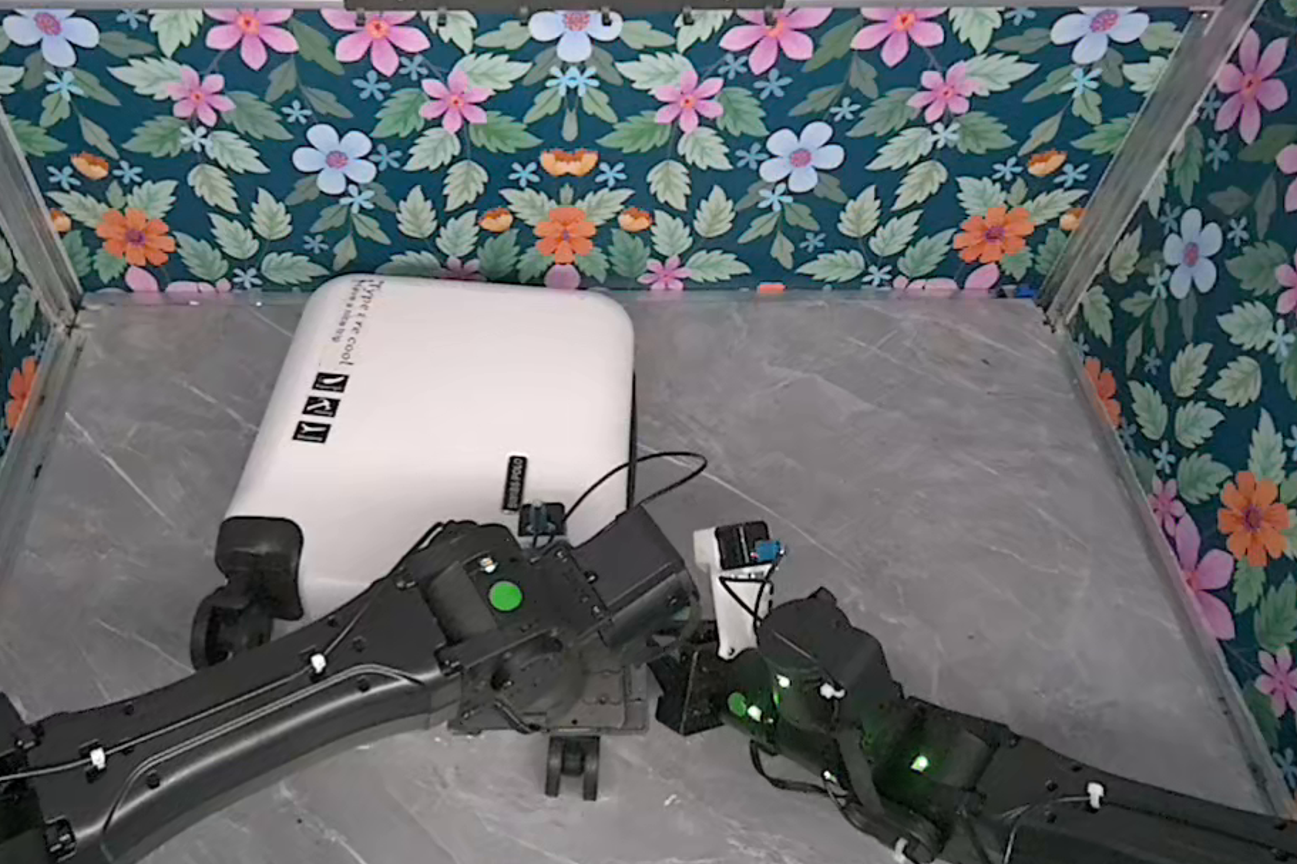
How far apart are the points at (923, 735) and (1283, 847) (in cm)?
18.9
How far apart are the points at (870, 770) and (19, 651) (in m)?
0.741
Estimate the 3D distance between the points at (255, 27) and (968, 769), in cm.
85.4
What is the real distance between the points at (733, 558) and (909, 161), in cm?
60.9
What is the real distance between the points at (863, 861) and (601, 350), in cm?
46.6
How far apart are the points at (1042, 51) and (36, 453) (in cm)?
109.9
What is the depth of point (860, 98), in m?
1.059
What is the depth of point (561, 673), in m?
0.526
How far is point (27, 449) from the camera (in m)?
1.136
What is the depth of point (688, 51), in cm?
102.0
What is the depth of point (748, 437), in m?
1.100
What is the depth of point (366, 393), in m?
0.918
